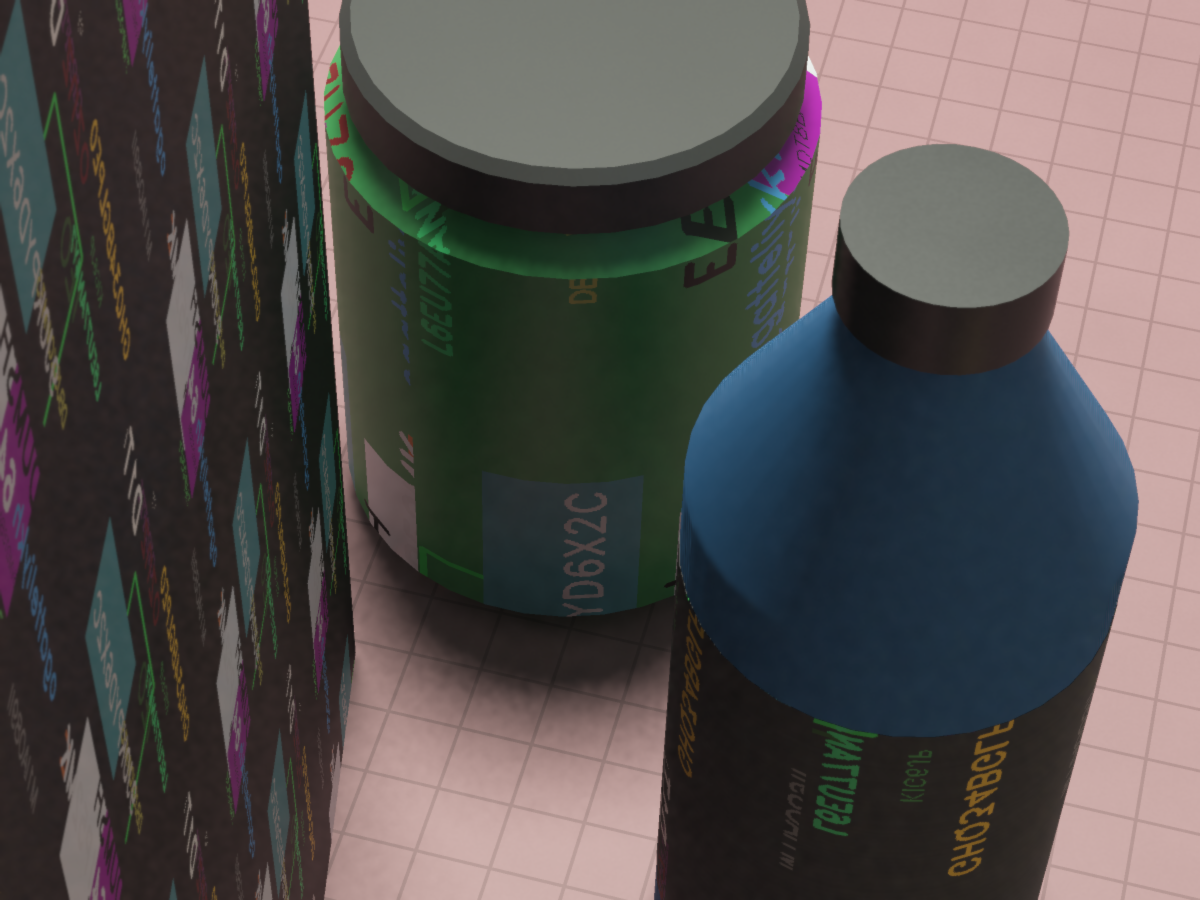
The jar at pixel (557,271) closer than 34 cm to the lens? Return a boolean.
false

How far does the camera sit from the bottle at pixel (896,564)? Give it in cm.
approx. 38.6 cm

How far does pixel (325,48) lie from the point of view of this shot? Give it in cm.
approx. 64.8 cm

